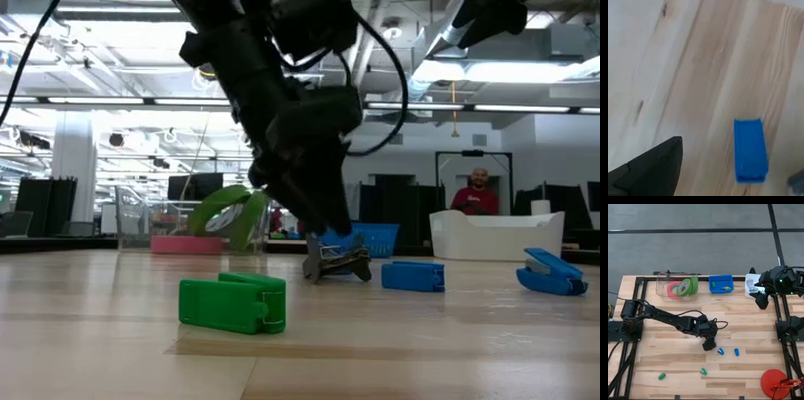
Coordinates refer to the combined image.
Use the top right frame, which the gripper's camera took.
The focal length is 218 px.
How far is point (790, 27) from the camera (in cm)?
15.8
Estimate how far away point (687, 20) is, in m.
0.160
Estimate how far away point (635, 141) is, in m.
0.144
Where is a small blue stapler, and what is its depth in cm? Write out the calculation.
Position in the image: (750, 149)
Edge pixels: (750, 119), (751, 183)
Size in pixels = √((751 - 750)² + (183 - 119)²) = 64 px
Real size ≈ 3.7 cm
Distance = focal length · real size / size in pixels = 218 · 3.7 / 64 = 12.6 cm
